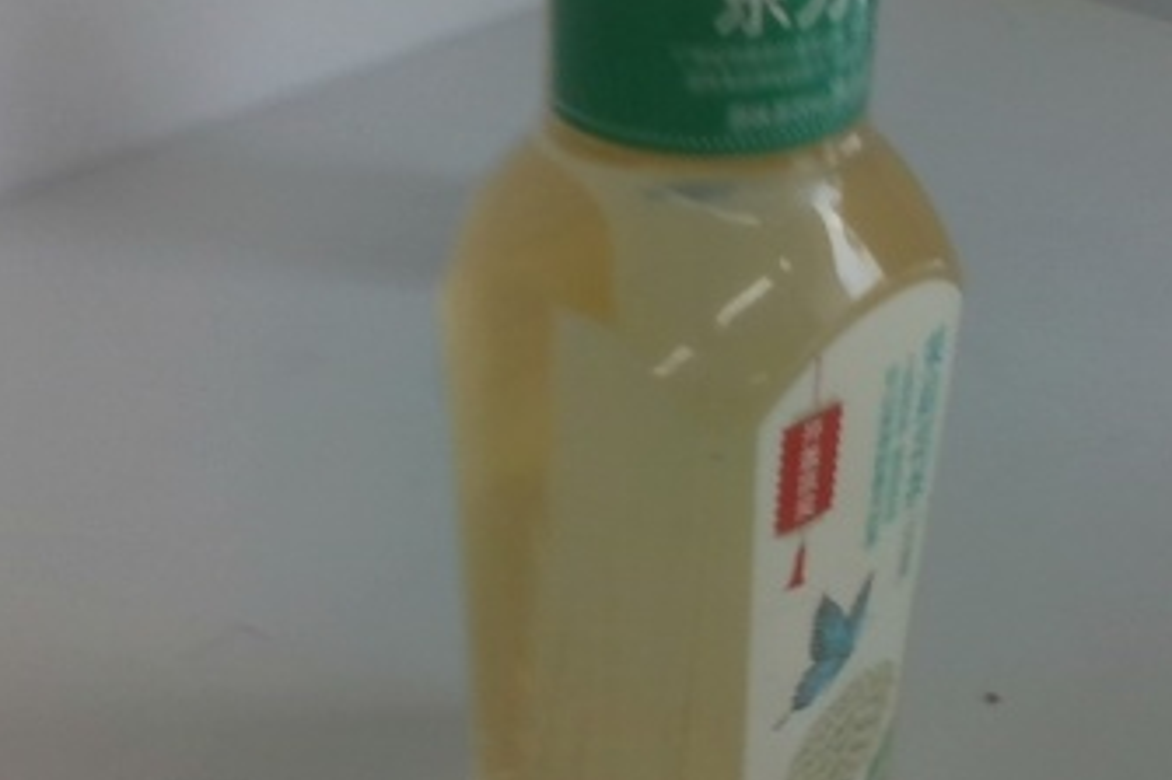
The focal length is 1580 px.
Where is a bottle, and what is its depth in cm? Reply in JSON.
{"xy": [697, 306], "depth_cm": 18.6}
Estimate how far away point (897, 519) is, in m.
0.229
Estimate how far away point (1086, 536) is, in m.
0.374
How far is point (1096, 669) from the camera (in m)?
0.337
